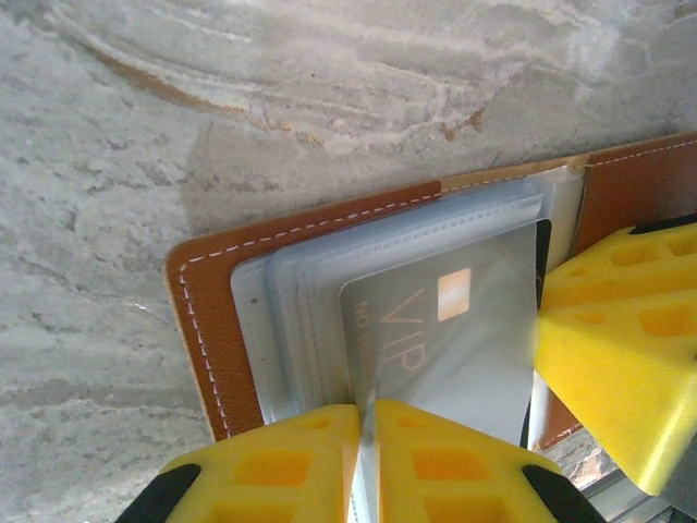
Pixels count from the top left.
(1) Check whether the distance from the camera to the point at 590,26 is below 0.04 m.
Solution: No.
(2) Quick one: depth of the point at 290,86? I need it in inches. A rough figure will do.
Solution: ~3 in.
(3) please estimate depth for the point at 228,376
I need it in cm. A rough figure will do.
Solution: ~8 cm.
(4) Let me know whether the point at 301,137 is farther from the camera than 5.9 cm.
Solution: Yes.
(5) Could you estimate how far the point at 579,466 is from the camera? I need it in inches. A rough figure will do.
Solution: ~7 in.
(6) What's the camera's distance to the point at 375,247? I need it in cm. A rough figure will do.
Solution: ~8 cm.
